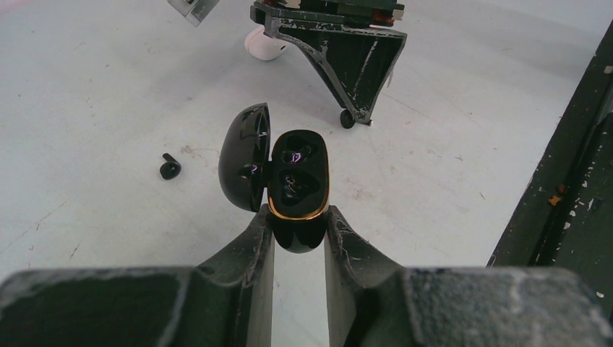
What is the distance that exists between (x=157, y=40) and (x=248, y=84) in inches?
6.30

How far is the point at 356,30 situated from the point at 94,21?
42.3 cm

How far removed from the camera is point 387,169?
275mm

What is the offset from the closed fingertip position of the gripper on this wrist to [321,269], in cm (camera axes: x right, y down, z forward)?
(1.2, 5.3, 8.2)

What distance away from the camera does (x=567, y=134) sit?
0.294 m

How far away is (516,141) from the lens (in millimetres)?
284

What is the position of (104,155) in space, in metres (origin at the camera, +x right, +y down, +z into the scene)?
(-0.200, -0.019, 0.302)

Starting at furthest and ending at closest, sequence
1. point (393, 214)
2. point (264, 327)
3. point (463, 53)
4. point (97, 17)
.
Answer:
point (97, 17)
point (463, 53)
point (393, 214)
point (264, 327)

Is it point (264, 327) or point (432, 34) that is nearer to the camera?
point (264, 327)

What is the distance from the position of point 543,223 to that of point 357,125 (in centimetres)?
17.6

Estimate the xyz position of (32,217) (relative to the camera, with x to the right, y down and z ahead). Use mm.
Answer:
(-240, 37, 268)

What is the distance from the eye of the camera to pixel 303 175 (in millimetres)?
120

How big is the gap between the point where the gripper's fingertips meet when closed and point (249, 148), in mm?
49

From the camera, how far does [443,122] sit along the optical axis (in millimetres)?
301

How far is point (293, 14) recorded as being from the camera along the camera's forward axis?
0.194 m

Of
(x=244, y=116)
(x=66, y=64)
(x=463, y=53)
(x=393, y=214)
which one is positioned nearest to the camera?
(x=244, y=116)

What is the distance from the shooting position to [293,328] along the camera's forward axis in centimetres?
21.0

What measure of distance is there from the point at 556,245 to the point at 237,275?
0.844ft

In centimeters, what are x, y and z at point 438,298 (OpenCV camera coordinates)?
(1.4, 1.3, 3.3)

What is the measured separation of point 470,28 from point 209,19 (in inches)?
13.37

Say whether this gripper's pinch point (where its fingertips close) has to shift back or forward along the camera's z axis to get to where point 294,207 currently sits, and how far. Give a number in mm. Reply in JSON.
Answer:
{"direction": "back", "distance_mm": 40}

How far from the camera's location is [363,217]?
252 millimetres

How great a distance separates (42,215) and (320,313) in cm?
25.4

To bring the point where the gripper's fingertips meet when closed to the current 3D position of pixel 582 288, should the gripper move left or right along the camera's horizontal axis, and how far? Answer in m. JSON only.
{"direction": "right", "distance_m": 0.033}

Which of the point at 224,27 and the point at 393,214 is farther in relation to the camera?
the point at 224,27

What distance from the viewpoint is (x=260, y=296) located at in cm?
8.3

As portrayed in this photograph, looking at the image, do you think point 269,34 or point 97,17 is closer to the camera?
point 269,34
